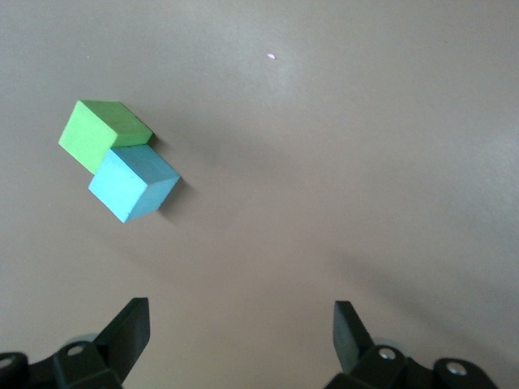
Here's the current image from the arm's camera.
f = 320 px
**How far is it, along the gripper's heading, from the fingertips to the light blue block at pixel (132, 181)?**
Approximately 6.8 inches.

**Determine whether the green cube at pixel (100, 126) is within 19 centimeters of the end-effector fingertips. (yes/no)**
No

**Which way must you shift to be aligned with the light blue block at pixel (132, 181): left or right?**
Going by the photo, left.

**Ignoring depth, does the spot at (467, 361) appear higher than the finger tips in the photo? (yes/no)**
No.

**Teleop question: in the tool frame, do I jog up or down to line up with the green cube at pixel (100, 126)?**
Move the gripper up.

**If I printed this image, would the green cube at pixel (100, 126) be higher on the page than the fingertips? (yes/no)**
Yes.

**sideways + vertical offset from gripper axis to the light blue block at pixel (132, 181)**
Move 5.0 inches left and 2.5 inches up.

